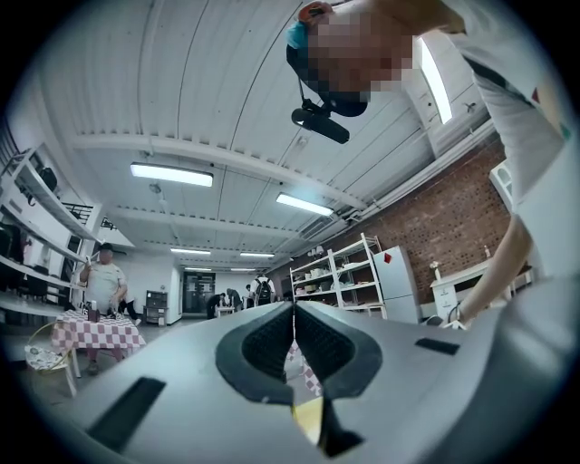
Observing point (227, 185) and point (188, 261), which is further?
point (188, 261)

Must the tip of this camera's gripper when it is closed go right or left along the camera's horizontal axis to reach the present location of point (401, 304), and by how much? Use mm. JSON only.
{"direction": "right", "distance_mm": 1858}

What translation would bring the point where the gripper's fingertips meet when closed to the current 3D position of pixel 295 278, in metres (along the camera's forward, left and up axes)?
(4.691, -0.120, -1.567)

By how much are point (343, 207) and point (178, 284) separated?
6718 mm

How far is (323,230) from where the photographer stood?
375.6 cm

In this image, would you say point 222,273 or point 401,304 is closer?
point 401,304

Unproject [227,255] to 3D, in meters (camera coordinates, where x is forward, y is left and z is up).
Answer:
(4.861, 2.475, -0.804)

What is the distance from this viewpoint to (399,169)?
7.219ft

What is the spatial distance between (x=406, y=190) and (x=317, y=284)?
11.465 ft

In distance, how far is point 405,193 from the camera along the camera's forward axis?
2300 mm

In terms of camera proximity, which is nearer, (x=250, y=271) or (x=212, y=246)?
(x=212, y=246)

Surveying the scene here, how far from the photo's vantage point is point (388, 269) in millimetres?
2131

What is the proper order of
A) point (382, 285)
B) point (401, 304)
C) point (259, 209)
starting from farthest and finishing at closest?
point (259, 209) → point (382, 285) → point (401, 304)

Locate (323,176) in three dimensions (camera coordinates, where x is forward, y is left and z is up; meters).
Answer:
(2.301, -0.548, 1.032)

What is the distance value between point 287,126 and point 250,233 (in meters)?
2.740

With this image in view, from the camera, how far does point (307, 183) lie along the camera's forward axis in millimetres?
2194

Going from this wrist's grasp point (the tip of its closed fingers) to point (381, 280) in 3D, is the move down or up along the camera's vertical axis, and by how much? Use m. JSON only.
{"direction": "down", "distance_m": 0.809}

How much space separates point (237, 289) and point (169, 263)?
300.8 cm

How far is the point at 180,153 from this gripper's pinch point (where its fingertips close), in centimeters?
211.7

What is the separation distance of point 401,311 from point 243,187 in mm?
3540

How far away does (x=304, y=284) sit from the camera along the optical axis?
4.569 meters

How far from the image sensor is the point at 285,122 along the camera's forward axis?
54.97 inches

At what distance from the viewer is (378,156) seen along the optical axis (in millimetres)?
1923

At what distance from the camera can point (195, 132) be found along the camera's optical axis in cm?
126.0

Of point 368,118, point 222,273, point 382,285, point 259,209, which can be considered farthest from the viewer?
point 222,273

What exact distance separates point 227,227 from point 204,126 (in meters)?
2.373

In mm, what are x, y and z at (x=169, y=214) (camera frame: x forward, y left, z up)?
(2512, 2816, 453)
